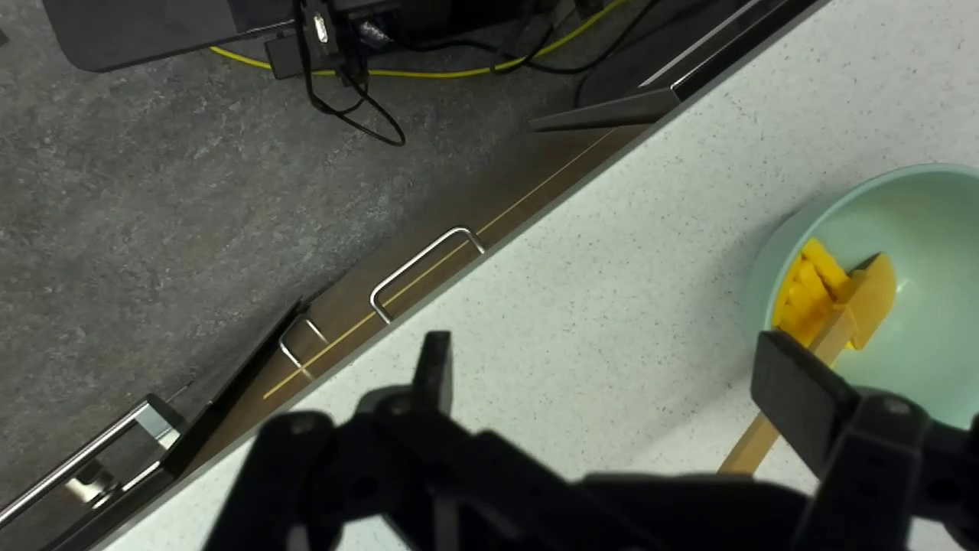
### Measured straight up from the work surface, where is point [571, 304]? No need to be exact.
0 inches

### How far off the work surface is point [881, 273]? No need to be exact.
1 inch

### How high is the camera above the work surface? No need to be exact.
14 inches

